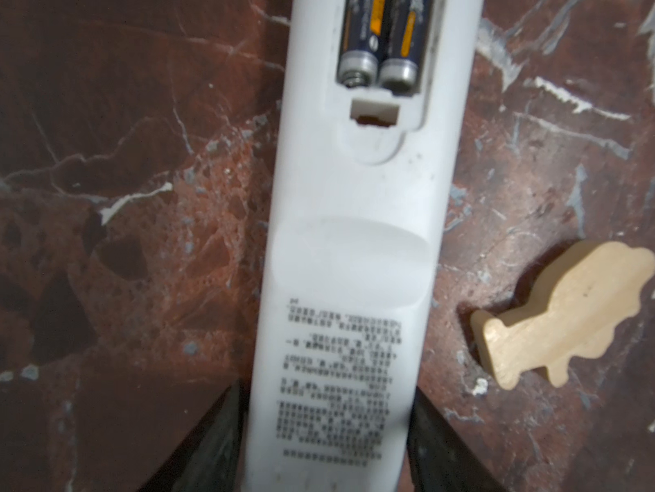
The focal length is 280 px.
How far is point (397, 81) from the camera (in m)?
0.068
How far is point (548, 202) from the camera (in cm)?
8.9
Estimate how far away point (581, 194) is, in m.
0.088
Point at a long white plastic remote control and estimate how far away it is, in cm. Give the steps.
Position in the image: (366, 144)
Endpoints: (268, 235), (438, 254)
Apparent span = √((438 - 268)² + (254 - 235)²) = 171 px
Actual span ≈ 4.5 cm
Distance from the camera = focal length · actual span / apparent span = 280 · 4.5 / 171 = 7.4 cm
